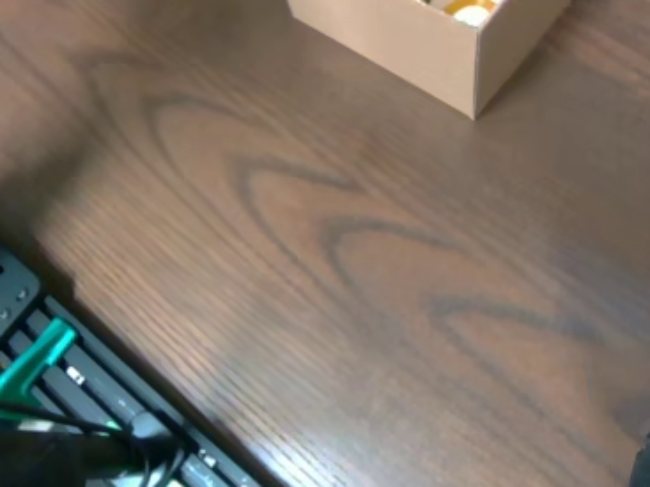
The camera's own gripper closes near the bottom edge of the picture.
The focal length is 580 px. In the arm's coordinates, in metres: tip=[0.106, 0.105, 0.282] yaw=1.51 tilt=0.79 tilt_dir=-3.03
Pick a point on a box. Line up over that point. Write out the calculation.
Box: at (454, 57)
Going straight down, the gripper lands at: (429, 476)
Error right in the picture ≈ 0.030 m
Error up in the picture ≈ 0.268 m
Picture right, in the arm's axes = (cos(yaw), sin(yaw)) = (cos(1.51), sin(1.51)) = (0.061, 0.998)
Picture up, in the arm's axes = (-sin(yaw), cos(yaw)) = (-0.998, 0.061)
Move = error right × picture right + error up × picture up = 0.030 × (0.061, 0.998) + 0.268 × (-0.998, 0.061) = (-0.266, 0.046) m
New position = tip + move = (0.106, 0.105) + (-0.266, 0.046) = (-0.160, 0.151) m
Distance to move = √((-0.266)² + 0.046²) = 0.270 m
Lined up before moving (within 0.02 m)? 0.270 ≥ 0.02, so no
